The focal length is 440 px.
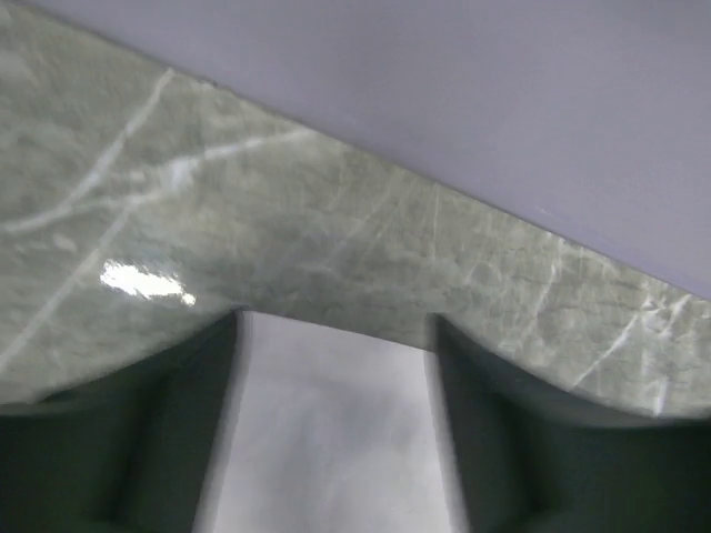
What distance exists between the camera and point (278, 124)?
20.7cm

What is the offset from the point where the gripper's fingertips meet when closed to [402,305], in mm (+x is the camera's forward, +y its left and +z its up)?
(74, -31, -1)

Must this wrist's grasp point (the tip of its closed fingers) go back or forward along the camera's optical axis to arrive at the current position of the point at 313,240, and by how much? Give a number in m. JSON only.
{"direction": "forward", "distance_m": 0.061}

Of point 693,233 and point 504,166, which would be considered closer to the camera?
point 504,166

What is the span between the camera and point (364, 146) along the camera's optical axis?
0.721 ft

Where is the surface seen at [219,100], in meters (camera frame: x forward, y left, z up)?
(0.200, 0.062, 0.078)

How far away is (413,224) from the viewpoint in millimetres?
226

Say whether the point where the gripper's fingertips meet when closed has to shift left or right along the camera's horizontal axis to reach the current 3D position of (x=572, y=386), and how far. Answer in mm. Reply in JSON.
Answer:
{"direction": "right", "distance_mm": 48}

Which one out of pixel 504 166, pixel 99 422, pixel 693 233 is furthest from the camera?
pixel 693 233

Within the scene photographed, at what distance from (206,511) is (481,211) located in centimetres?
20.1

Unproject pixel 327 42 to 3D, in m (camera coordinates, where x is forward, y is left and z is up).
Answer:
(0.215, 0.013, 0.113)

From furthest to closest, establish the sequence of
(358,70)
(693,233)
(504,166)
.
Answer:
1. (693,233)
2. (504,166)
3. (358,70)

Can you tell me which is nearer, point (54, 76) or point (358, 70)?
point (54, 76)

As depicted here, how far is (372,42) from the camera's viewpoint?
0.222 metres

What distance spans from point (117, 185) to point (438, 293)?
0.526 ft

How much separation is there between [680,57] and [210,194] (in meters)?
0.313

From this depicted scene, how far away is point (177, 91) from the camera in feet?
0.637

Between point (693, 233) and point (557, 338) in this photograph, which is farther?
point (693, 233)

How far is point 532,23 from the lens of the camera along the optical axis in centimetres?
25.1

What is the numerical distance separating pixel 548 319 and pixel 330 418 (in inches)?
5.37

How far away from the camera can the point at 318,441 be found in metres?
0.208

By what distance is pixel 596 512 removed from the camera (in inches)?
2.44

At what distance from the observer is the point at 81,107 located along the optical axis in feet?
0.600

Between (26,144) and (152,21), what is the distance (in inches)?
2.99

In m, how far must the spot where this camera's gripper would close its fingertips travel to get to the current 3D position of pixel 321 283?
0.063

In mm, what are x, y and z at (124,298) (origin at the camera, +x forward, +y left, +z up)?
(186, 98, -12)

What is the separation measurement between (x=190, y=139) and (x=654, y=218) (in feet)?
0.913
